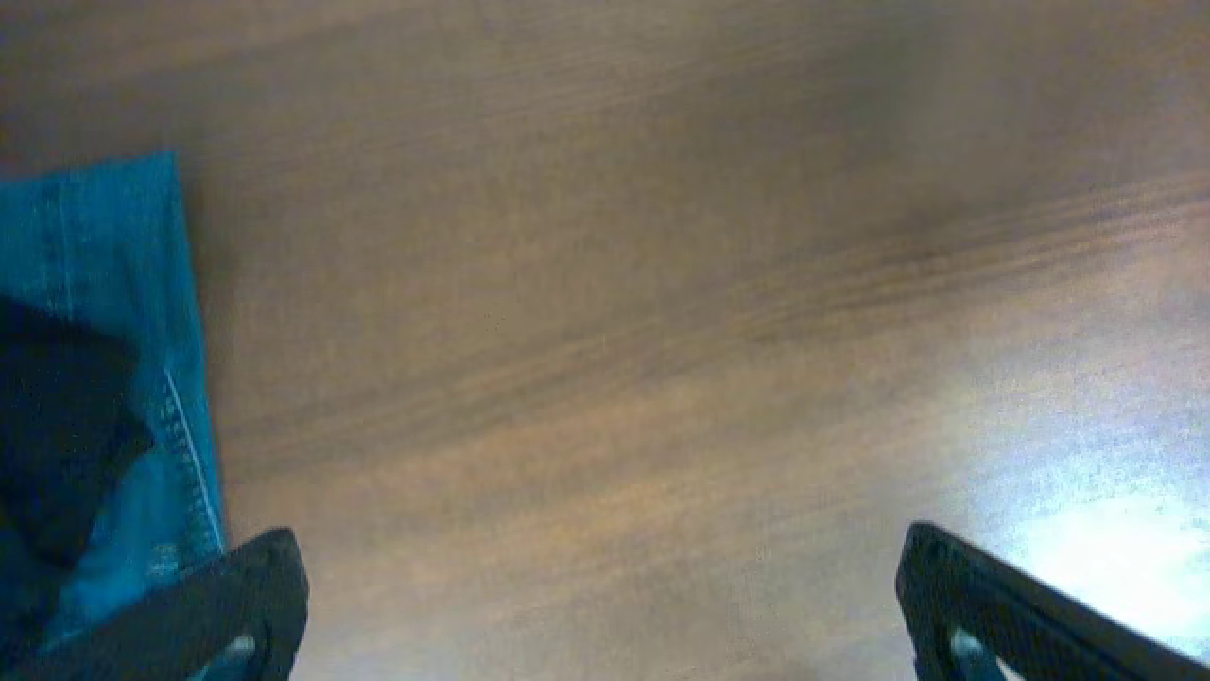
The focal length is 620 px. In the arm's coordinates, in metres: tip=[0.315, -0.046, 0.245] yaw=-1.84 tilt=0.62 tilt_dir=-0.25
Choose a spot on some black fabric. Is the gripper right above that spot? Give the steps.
Black fabric: at (72, 437)
Spot straight below the gripper: (611, 474)
Error right in the picture ≈ -0.253 m
Error up in the picture ≈ 0.017 m
Picture right, in the arm's axes = (cos(yaw), sin(yaw)) = (cos(-1.84), sin(-1.84)) = (-0.266, -0.964)
Picture up, in the arm's axes = (-sin(yaw), cos(yaw)) = (0.964, -0.266)
Move = error right × picture right + error up × picture up = -0.253 × (-0.266, -0.964) + 0.017 × (0.964, -0.266) = (0.084, 0.239) m
Goal = tip + move = (0.315, -0.046) + (0.084, 0.239) = (0.399, 0.193) m
Length of the move = √(0.084² + 0.239²) = 0.253 m
Lined up (within 0.02 m)? 0.253 ≥ 0.02, so no
